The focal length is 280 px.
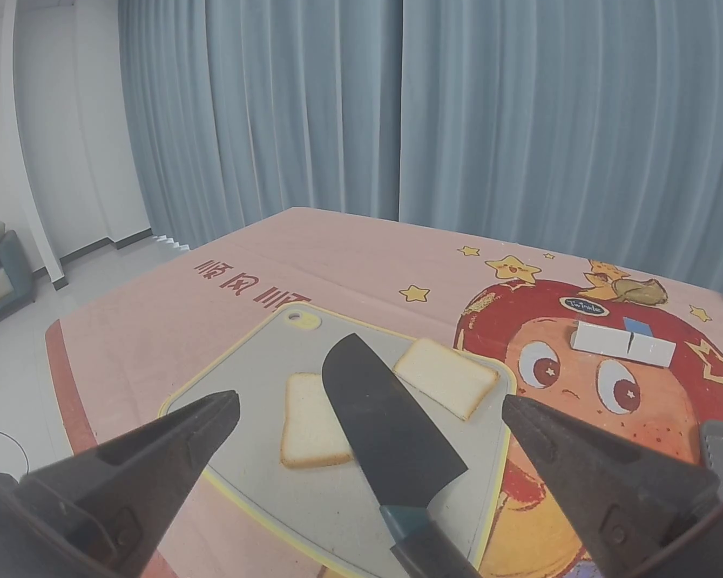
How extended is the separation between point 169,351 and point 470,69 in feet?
3.290

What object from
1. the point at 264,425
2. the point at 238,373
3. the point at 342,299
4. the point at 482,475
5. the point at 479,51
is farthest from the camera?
the point at 479,51

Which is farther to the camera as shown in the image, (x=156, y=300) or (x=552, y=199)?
(x=552, y=199)

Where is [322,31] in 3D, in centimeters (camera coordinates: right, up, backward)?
(-16.5, 100.5, -82.8)

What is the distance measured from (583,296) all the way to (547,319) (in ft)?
0.313

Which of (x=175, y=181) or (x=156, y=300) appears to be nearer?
(x=156, y=300)

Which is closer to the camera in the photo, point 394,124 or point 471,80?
point 471,80

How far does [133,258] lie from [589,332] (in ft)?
10.562

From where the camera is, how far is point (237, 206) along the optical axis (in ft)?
5.301

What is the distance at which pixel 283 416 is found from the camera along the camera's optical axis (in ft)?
0.685

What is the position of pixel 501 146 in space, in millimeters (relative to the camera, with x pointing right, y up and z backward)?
(460, 460, -780)

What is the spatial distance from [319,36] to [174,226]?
212.2 cm

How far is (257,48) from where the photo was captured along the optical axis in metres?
1.011

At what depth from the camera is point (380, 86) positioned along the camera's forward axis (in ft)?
2.699

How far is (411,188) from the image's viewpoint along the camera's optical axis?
3.174 ft

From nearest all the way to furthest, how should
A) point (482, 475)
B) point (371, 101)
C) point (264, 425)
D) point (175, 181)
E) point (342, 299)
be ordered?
point (482, 475) < point (264, 425) < point (342, 299) < point (371, 101) < point (175, 181)

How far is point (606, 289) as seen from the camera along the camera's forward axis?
0.327 meters

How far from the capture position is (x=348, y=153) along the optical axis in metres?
1.047

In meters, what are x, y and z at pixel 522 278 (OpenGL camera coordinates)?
(0.230, 0.011, -0.365)

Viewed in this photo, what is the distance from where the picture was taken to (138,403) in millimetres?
210

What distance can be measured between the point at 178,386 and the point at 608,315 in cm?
48.5

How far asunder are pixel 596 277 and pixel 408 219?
2.440ft

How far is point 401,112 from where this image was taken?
0.830 metres
